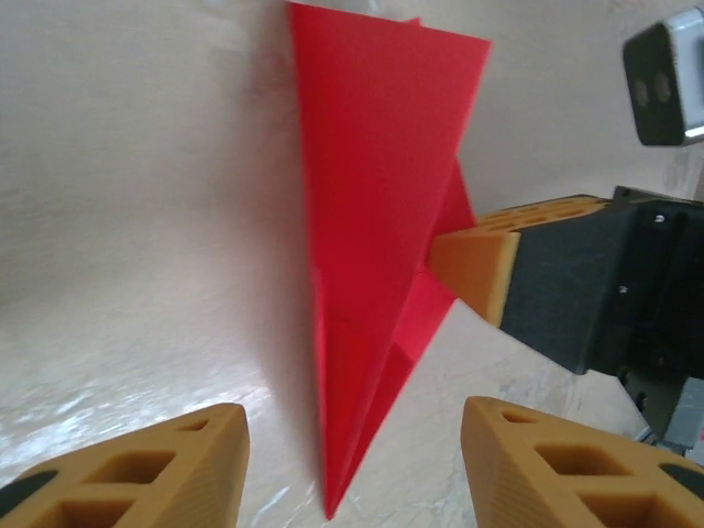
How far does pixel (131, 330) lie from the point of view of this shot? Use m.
Around 0.135m
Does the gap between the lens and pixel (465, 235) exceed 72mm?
Yes
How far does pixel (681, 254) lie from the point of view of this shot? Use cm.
Around 13.7cm
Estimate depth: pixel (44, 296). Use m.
Around 0.121m
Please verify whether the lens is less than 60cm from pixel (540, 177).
Yes
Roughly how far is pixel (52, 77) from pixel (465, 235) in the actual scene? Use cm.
Around 13.9cm
